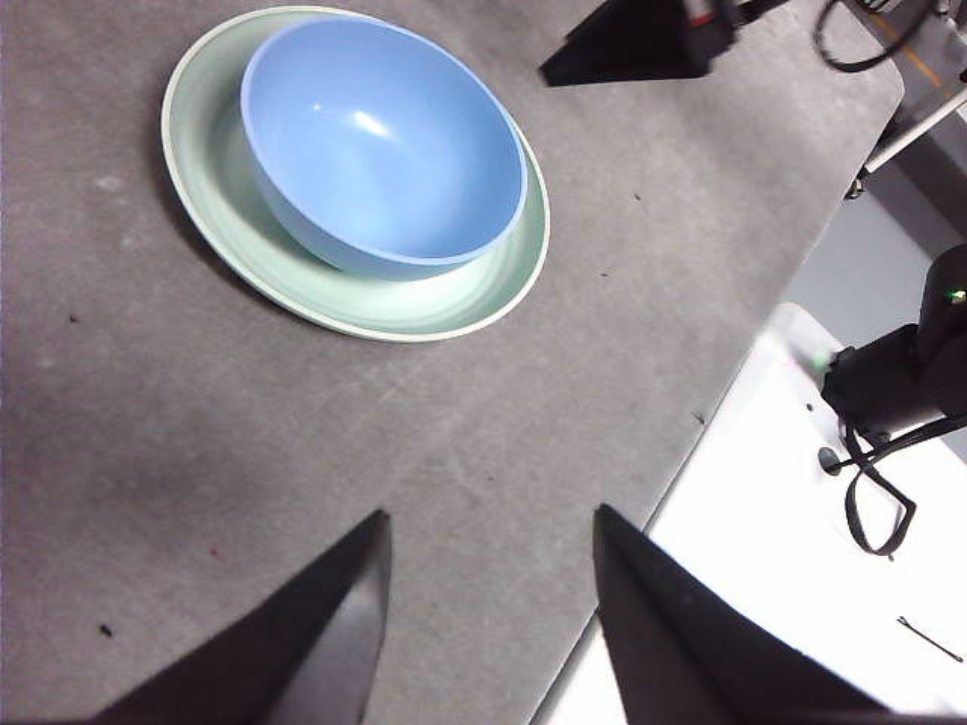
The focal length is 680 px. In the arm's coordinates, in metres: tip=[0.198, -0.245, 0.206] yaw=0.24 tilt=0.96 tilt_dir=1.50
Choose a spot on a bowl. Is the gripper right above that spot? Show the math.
Bowl: at (380, 144)
Where the gripper would land: (310, 660)
Error right in the image ≈ 0.001 m
Error up in the image ≈ 0.264 m
Image right, in the arm's axes = (cos(yaw), sin(yaw)) = (cos(0.24), sin(0.24)) = (0.971, 0.238)
Image up, in the arm's axes = (-sin(yaw), cos(yaw)) = (-0.238, 0.971)
Move = error right × image right + error up × image up = 0.001 × (0.971, 0.238) + 0.264 × (-0.238, 0.971) = (-0.062, 0.257) m
Goal = tip + move = (0.198, -0.245) + (-0.062, 0.257) = (0.136, 0.012) m
Length of the move = √((-0.062)² + 0.257²) = 0.264 m
Lined up (within 0.02 m)? 0.264 ≥ 0.02, so no
